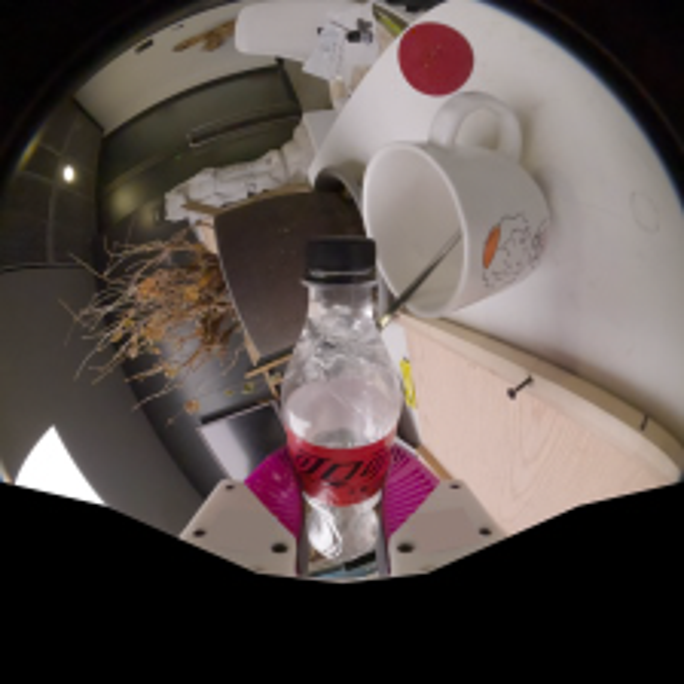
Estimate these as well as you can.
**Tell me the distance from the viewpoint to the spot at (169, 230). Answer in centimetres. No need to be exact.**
205 centimetres

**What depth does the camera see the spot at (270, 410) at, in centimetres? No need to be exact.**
250 centimetres

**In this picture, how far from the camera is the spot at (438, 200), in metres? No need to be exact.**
0.14 metres

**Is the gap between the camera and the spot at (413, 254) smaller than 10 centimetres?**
No

